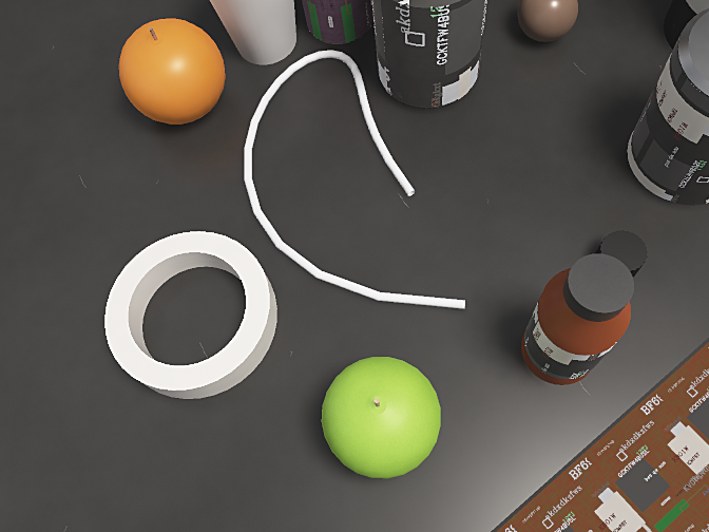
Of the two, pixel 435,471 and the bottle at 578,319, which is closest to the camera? the bottle at 578,319
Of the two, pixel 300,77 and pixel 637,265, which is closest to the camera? pixel 637,265
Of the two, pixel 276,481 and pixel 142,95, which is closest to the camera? pixel 276,481
